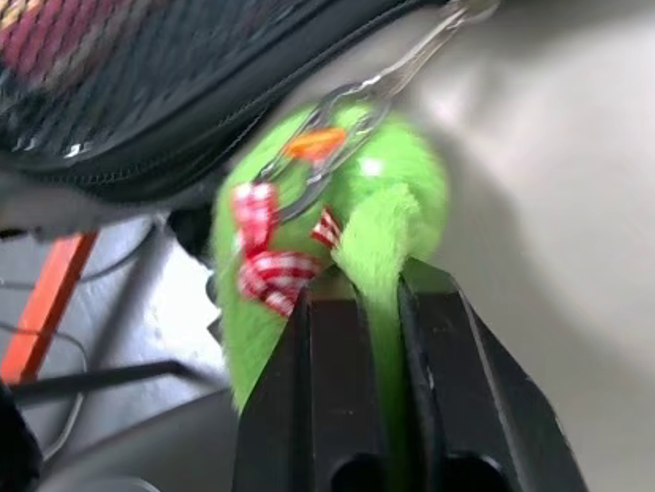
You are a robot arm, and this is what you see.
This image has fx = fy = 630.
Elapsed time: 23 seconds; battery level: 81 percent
Prompt: Farther one, the green fuzzy charm at (342, 227) or the spot at pixel (481, 453)?
Response: Looks like the green fuzzy charm at (342, 227).

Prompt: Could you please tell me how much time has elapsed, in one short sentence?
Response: The elapsed time is 23 seconds.

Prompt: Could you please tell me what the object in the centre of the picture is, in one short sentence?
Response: It is a fuzzy green plush charm with a red and white checked ribbon.

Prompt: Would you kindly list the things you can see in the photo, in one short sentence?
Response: I can see a green plush charm, a metal clasp, a checked ribbon, a black bag with mesh, black gripper jaws, an orange bar and some cables.

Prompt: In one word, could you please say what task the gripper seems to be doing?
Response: Grasping

Prompt: Need the closer of the spot at pixel (401, 304) and the spot at pixel (363, 102) to the camera.
Response: The spot at pixel (401, 304), it seems.

Prompt: When you look at this picture and think about how far things are from the camera, which would you say is nearer, the spot at pixel (147, 298) or the spot at pixel (304, 219)?
Response: The closer one is the spot at pixel (304, 219).

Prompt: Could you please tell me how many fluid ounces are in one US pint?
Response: 16 US fluid ounces

